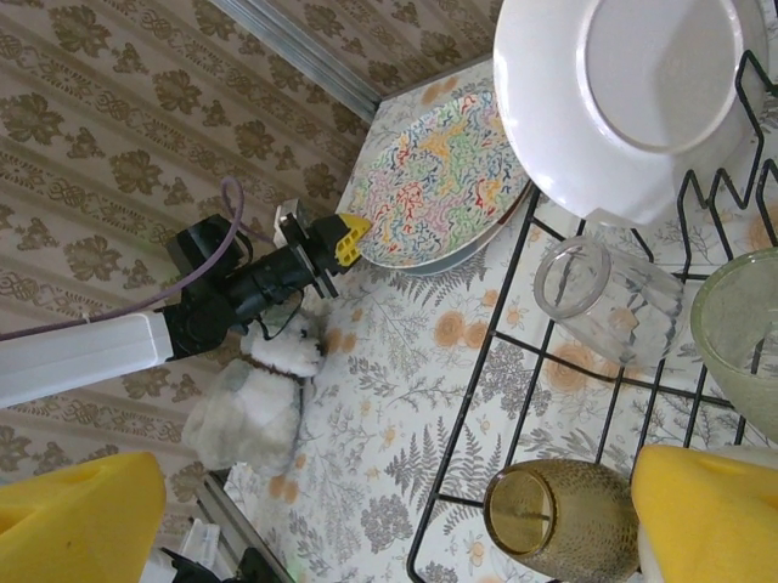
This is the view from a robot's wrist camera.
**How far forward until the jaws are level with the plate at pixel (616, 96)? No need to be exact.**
23 centimeters from the fingertips.

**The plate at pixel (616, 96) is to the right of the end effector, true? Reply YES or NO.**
YES

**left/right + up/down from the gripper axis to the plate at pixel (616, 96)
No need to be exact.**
It's 13 centimeters right and 6 centimeters up in the gripper's frame.

